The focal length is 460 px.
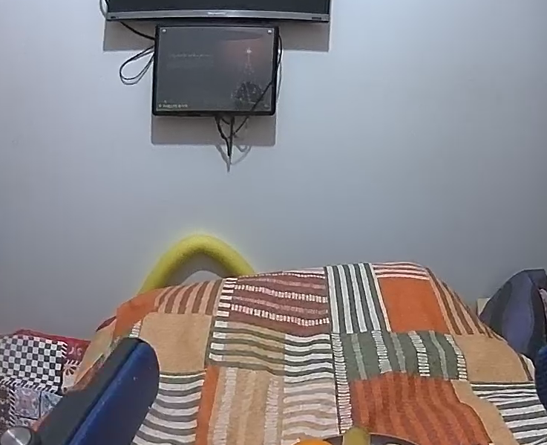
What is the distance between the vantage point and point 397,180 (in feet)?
5.181

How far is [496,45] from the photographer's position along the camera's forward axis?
149.1 cm

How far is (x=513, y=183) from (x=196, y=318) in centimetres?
142.6

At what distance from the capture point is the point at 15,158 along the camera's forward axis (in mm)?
1426

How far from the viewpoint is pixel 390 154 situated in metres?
1.555

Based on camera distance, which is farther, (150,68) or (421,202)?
(421,202)

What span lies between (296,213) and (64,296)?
911 millimetres

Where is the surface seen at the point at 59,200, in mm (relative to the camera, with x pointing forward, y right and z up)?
(1479, -757, 69)

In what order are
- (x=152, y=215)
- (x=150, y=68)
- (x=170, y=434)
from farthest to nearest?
(x=152, y=215) → (x=150, y=68) → (x=170, y=434)

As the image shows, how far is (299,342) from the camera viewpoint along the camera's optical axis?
74.0 centimetres

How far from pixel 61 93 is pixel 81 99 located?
7.8 centimetres

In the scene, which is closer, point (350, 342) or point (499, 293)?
point (350, 342)

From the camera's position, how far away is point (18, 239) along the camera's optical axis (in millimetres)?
1490

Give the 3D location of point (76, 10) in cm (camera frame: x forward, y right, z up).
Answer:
(133.7, -69.7, 69.9)

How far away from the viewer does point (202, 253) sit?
1540 mm

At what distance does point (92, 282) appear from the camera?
1.556 meters

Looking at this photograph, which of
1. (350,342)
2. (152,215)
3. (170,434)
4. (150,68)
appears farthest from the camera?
(152,215)

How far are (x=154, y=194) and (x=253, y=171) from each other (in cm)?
34.3

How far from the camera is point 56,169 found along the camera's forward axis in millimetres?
1454

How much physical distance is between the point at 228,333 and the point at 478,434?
16.15 inches

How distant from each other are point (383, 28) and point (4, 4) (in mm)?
1372

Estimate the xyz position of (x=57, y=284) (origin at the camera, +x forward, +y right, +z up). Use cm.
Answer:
(154.3, -80.3, -22.8)

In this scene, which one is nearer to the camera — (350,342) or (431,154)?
(350,342)
